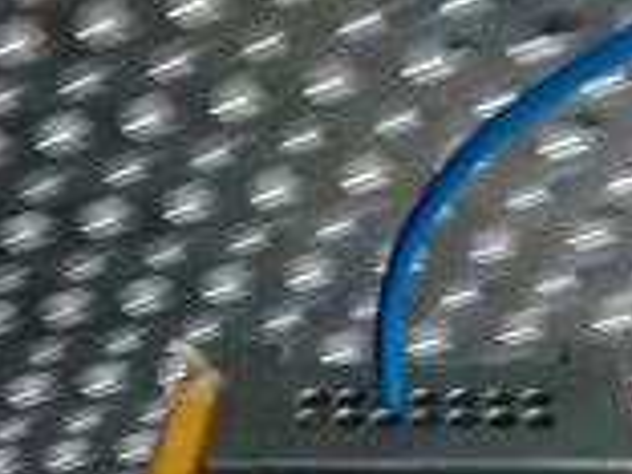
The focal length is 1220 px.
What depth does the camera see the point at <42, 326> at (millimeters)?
Its depth is about 279 millimeters.
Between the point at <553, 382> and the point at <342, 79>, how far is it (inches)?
Estimated: 4.7 inches.
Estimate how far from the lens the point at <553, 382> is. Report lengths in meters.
0.121 meters from the camera.
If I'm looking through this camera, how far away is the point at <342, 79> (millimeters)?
Looks like 229 millimeters.
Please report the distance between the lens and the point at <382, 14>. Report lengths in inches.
About 8.7 inches from the camera.
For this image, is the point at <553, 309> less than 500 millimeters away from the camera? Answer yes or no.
Yes
